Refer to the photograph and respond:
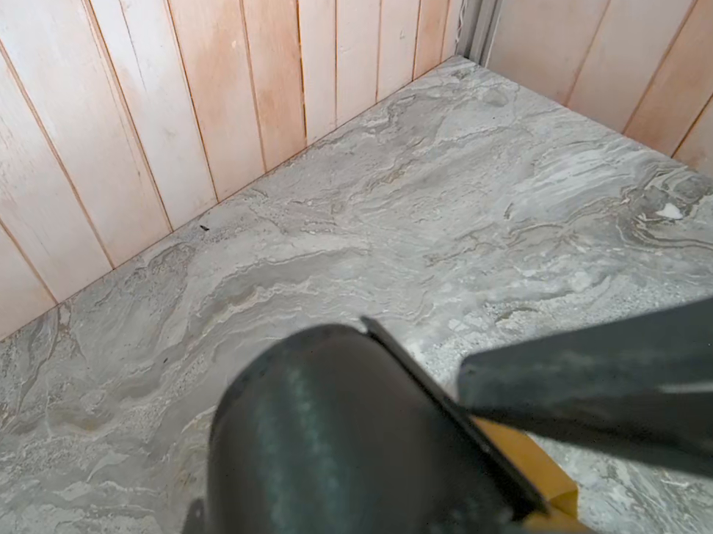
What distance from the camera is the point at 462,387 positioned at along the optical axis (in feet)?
0.295

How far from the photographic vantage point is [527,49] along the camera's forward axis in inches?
26.59

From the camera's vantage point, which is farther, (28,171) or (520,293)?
(520,293)

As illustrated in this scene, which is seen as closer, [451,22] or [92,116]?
[92,116]

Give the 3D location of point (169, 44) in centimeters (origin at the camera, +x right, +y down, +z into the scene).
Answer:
(-16.1, -18.2, 39.5)

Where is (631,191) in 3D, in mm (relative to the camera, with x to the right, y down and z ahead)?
(263, -74, 579)

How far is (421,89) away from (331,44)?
170 millimetres

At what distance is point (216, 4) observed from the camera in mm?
407

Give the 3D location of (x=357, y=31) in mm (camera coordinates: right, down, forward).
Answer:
(-2, -246, 554)

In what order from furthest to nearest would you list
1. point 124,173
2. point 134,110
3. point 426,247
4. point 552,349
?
point 426,247 → point 124,173 → point 134,110 → point 552,349

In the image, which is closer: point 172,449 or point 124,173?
point 172,449

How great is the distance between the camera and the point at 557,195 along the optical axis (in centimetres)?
57.1

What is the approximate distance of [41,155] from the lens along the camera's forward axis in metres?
0.361

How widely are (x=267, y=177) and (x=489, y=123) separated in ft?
0.878

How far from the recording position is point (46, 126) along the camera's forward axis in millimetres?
352

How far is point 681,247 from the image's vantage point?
544 millimetres

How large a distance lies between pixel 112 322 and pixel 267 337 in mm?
158

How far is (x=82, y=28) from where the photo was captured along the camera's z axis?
333 mm

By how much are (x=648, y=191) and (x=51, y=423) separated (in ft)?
2.010

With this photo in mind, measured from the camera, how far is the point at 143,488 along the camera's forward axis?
1.231ft

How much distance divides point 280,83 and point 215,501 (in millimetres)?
490

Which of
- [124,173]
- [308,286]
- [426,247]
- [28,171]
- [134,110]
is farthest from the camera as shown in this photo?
[426,247]

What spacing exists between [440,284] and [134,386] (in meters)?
0.298
